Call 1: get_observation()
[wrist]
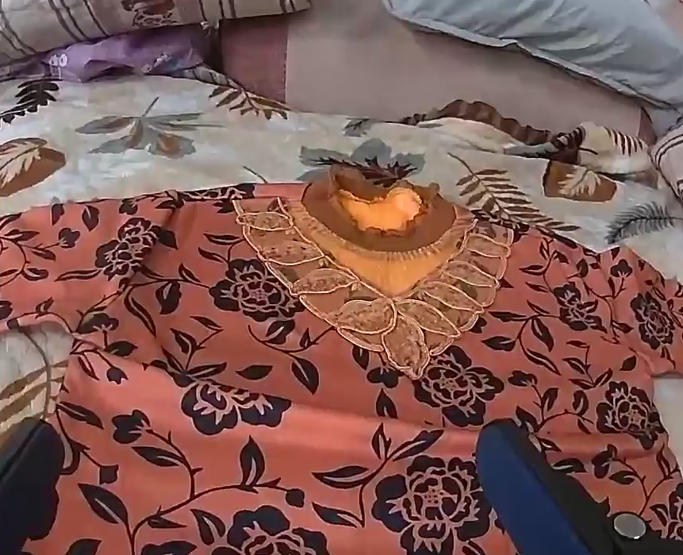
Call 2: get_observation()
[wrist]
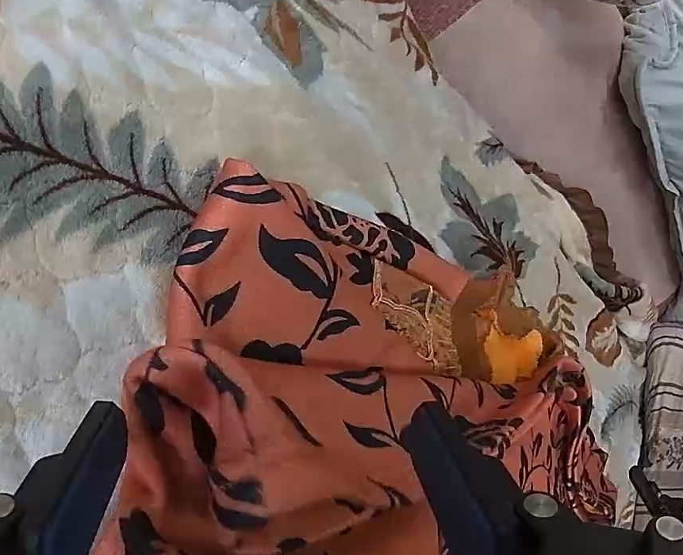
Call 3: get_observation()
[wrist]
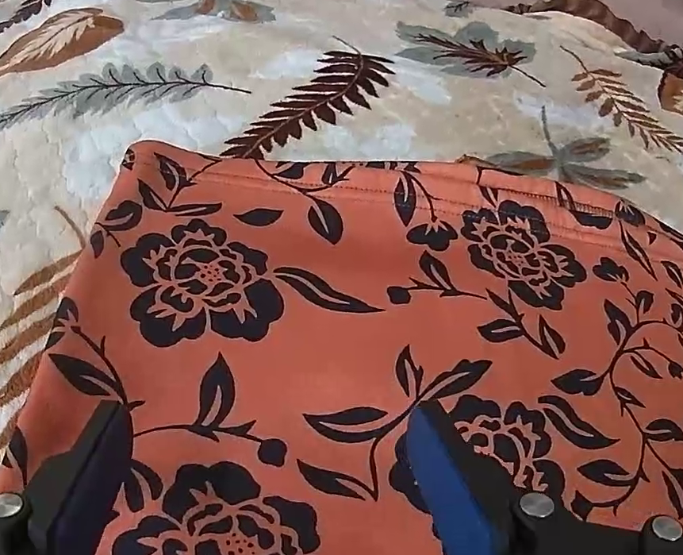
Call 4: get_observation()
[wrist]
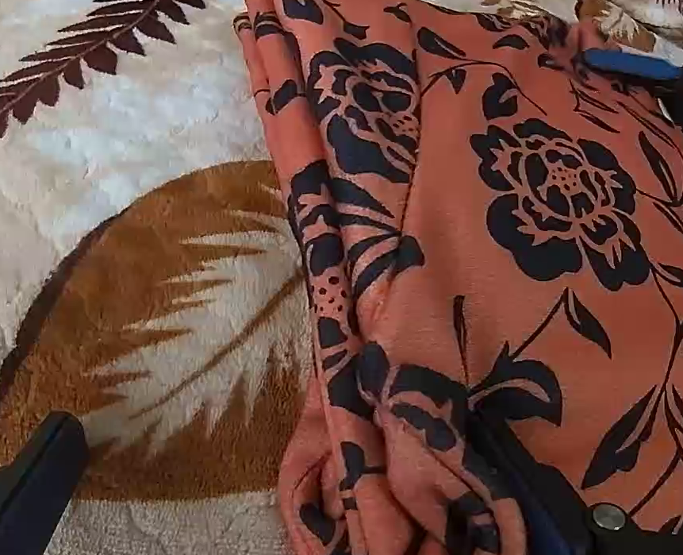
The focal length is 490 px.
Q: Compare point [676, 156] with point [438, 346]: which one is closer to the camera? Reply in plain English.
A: Point [438, 346].
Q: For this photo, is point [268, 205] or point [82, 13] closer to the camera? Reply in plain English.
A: Point [268, 205], it seems.
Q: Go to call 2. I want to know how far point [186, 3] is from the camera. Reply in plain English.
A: It's roughly 208 millimeters from the lens.
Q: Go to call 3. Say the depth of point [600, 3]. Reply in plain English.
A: Looks like 490 millimeters.
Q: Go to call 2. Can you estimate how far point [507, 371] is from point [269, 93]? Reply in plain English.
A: 245 millimeters
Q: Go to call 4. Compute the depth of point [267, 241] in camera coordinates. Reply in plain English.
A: About 156 millimeters from the camera.
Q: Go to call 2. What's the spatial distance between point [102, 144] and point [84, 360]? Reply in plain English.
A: I'd say 81 millimeters.
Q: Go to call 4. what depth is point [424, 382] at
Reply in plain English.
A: Roughly 89 millimeters.
